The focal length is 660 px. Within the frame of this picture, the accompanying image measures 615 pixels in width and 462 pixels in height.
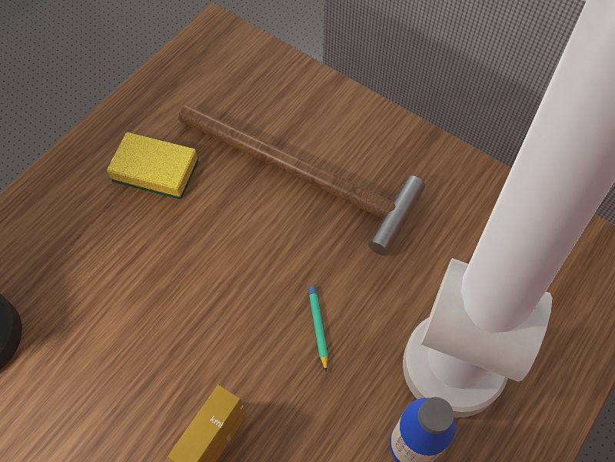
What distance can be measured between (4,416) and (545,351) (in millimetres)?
614

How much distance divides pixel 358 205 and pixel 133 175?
0.291m

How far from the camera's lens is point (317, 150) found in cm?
90.0

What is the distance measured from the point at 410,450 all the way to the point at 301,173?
1.235ft

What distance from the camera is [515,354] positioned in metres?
0.576

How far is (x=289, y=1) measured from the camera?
6.408ft

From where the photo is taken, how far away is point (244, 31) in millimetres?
1003

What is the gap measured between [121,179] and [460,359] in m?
0.489

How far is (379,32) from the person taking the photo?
1349 mm

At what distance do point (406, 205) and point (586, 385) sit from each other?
0.293m

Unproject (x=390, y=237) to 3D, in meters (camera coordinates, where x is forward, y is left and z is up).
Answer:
(0.810, -0.101, -0.008)

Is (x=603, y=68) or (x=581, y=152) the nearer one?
(x=603, y=68)

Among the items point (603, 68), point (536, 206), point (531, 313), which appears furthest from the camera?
point (531, 313)

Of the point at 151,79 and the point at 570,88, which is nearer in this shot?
the point at 570,88

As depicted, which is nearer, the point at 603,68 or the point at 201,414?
the point at 603,68

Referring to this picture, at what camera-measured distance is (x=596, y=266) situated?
0.819 metres

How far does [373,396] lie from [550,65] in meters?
0.708

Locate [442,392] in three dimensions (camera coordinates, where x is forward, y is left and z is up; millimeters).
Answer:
(710, -145, -173)

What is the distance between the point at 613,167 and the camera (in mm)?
426

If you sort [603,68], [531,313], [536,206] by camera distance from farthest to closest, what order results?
[531,313]
[536,206]
[603,68]

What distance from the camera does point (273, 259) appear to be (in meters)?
0.824

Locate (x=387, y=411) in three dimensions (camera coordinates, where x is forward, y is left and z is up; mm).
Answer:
(735, -89, -200)

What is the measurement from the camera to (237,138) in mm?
880
